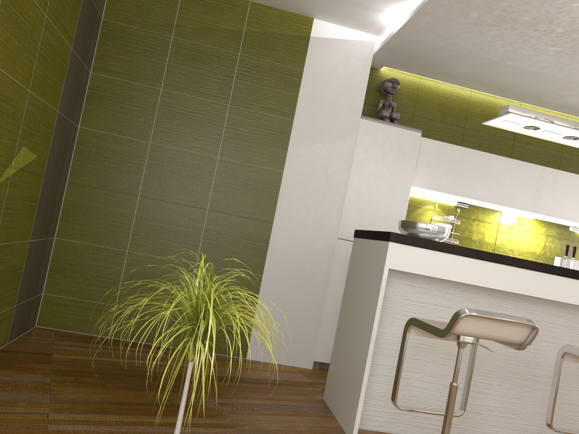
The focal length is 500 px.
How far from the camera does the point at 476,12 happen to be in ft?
10.7

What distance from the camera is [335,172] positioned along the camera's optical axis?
13.2 feet

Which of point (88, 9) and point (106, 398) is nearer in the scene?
point (106, 398)

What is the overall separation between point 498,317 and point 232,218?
2.27m

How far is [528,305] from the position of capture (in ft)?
10.0

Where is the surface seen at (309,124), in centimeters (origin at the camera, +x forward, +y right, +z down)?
(400, 16, -74)

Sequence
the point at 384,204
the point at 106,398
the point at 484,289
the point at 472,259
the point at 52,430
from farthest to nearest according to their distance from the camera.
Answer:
1. the point at 384,204
2. the point at 484,289
3. the point at 472,259
4. the point at 106,398
5. the point at 52,430

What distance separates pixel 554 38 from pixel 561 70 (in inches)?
22.9

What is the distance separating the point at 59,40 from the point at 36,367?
190 centimetres

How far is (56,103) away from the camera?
3127mm

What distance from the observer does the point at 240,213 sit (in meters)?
3.91

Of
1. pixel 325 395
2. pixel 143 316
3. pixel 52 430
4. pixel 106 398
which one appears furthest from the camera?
pixel 143 316

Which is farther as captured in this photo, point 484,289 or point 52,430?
point 484,289

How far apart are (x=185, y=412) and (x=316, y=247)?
5.81ft

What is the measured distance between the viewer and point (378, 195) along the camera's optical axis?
13.4ft

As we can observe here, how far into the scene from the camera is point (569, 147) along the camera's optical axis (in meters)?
4.91

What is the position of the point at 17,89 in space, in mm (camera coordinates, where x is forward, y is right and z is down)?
(2525, -1368, -645)

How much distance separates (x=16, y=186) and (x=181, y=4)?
1938 millimetres

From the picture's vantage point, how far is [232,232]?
12.8ft

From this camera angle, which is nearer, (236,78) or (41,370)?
(41,370)

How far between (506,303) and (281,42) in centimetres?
253

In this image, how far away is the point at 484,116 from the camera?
4.76m

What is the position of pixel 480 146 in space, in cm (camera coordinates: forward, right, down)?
(475, 181, -67)
